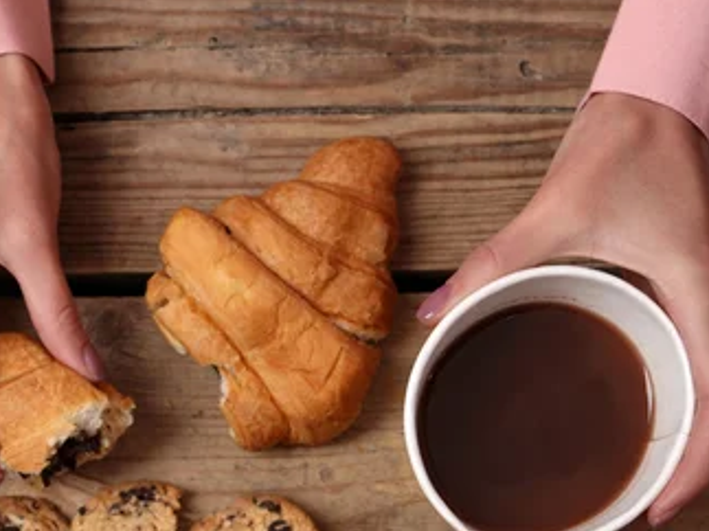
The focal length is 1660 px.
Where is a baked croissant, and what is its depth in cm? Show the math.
Pixel: (288, 295)
Edge pixels: (235, 439), (350, 139)
Apparent size = √((350 - 235)² + (439 - 139)²) = 321 px
Physical size ≈ 11.6 cm
Distance from the camera = focal length · physical size / apparent size = 1660 · 11.6 / 321 = 60.0 cm
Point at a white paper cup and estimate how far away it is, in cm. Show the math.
Pixel: (659, 389)
Edge pixels: (505, 279), (646, 510)
Apparent size = √((646 - 505)² + (510 - 279)²) = 271 px
Physical size ≈ 9.1 cm
Distance from the camera = focal length · physical size / apparent size = 1660 · 9.1 / 271 = 55.7 cm
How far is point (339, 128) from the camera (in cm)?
64.2
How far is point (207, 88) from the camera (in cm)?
64.1
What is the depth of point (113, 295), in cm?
64.0
